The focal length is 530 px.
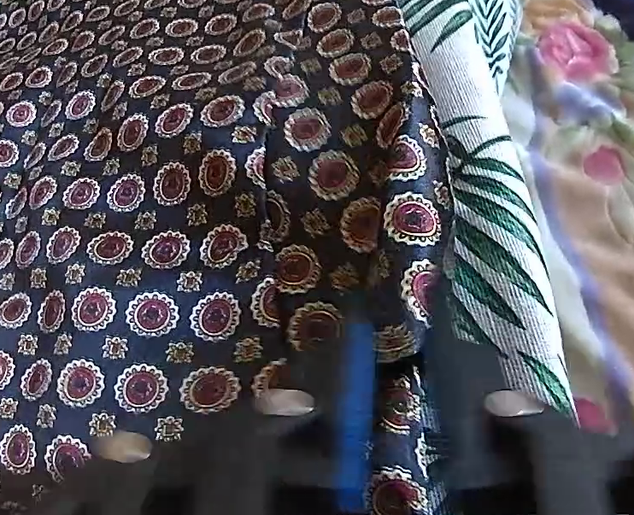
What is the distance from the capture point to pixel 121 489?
65 millimetres

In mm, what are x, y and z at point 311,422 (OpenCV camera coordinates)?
(-1, 24, 77)

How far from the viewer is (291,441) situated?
0.242ft

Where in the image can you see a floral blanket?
(623,201)

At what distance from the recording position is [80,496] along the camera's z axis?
0.211 feet

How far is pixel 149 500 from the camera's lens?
64mm

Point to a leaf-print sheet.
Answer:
[486, 184]

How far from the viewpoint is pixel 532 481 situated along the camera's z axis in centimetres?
6.1

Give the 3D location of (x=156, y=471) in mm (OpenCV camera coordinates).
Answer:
(-23, 30, 69)

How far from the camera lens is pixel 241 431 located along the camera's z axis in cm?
7.6

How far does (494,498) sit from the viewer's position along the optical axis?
66 millimetres

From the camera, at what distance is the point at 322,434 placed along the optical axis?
2.96 inches
